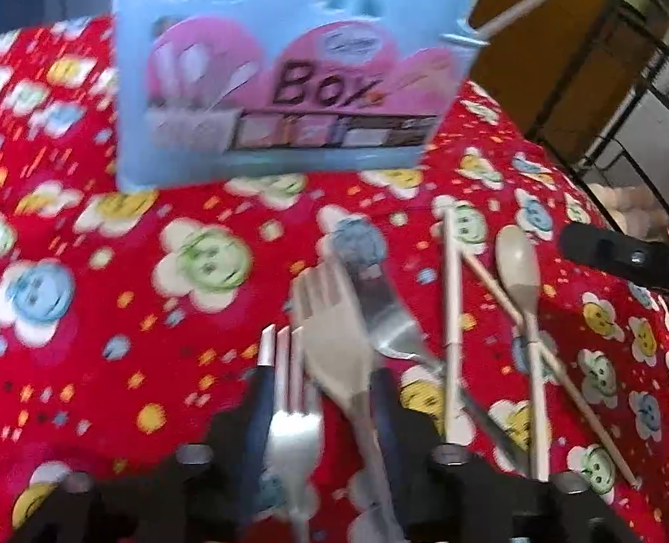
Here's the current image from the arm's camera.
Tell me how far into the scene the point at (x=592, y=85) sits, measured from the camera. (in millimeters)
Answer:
655mm
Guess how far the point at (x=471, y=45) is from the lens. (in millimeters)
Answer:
185mm
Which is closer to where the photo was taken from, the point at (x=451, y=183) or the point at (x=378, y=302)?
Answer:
the point at (x=378, y=302)
